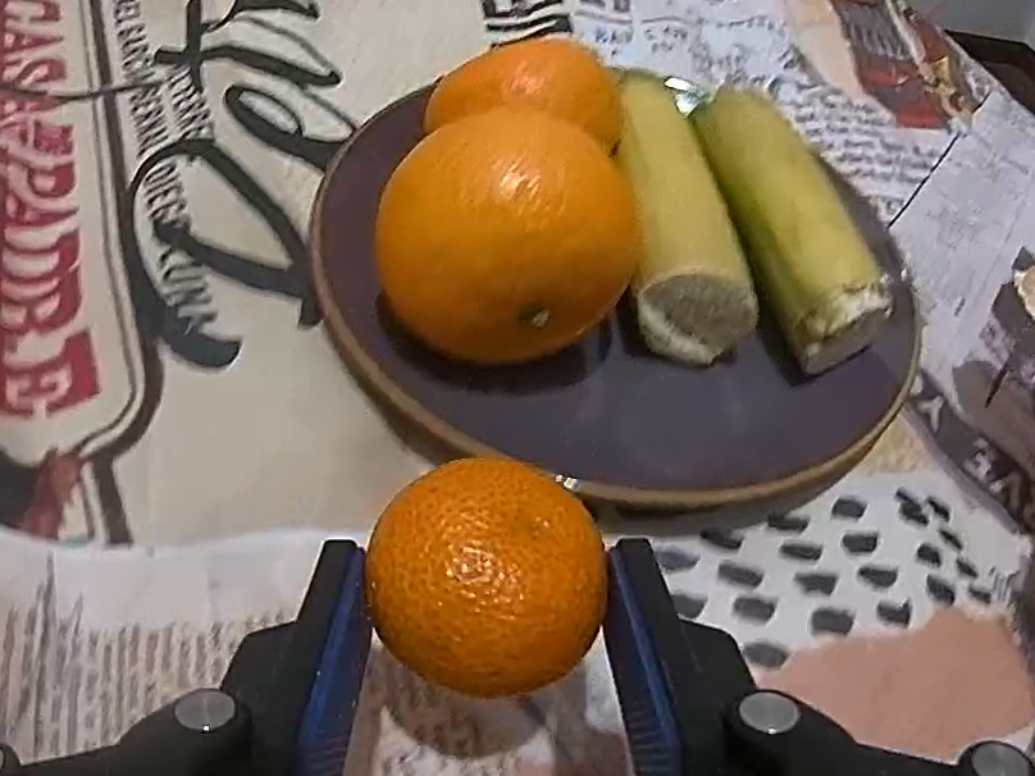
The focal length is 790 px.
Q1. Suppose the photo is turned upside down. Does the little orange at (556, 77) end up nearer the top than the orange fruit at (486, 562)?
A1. No

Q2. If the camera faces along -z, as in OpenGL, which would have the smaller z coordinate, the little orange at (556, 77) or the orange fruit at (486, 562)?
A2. The little orange

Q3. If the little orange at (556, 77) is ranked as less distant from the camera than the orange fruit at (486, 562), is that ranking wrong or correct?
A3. Wrong

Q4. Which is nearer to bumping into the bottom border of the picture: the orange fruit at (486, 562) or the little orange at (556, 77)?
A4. The orange fruit

